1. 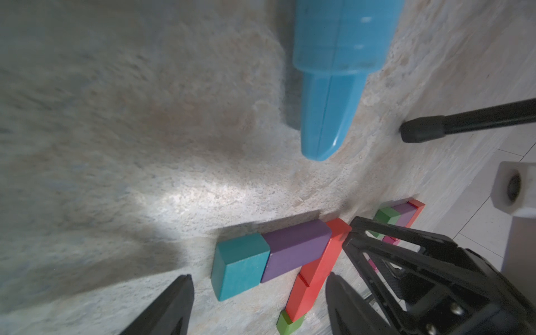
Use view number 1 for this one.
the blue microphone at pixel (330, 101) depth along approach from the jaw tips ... 0.4 inches
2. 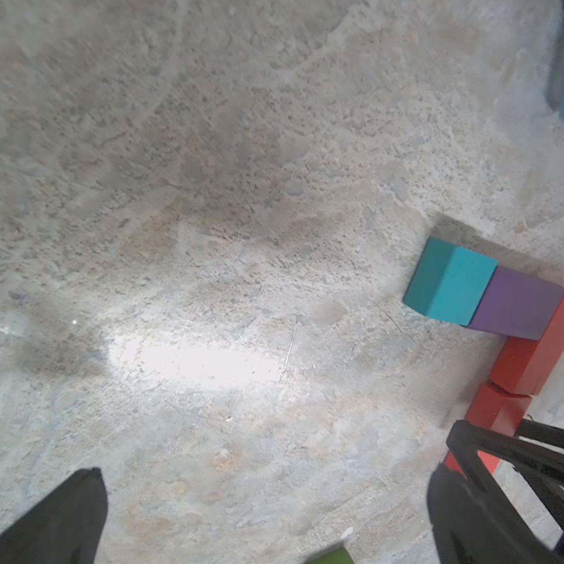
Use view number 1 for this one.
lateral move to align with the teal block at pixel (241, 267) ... Left 0.4 inches
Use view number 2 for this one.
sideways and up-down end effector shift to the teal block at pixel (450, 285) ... Right 2.9 inches, up 0.9 inches
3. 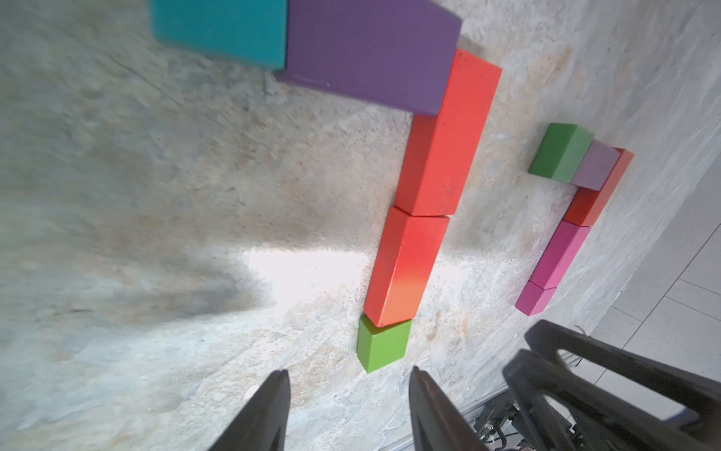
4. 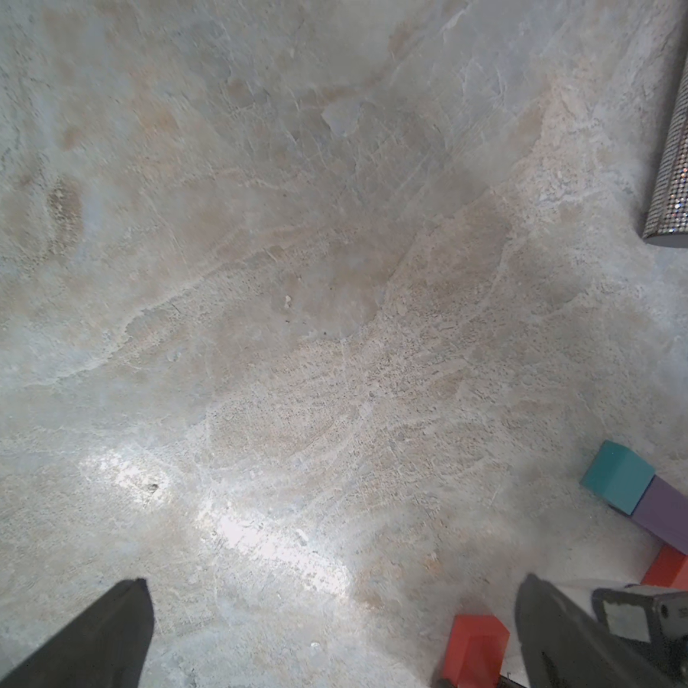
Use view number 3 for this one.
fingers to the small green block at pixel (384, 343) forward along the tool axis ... 1.5 inches
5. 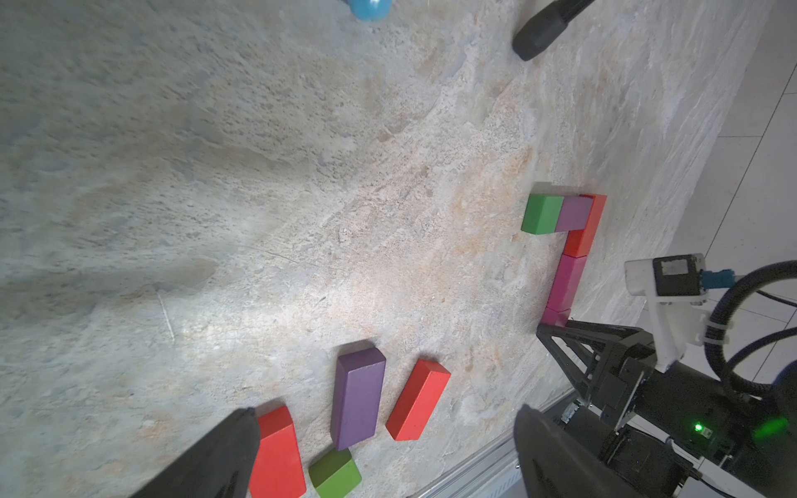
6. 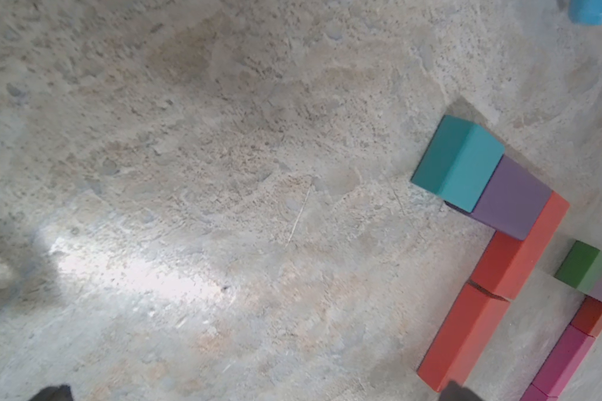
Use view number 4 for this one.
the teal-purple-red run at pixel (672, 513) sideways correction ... Right 8.0 inches
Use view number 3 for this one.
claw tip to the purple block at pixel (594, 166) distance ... 8.3 inches
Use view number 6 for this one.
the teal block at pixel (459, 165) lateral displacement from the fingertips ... Right 3.1 inches
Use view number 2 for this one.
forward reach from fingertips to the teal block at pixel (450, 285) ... 2.6 inches
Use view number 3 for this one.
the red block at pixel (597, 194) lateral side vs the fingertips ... Right
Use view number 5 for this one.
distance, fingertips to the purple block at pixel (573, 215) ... 9.9 inches
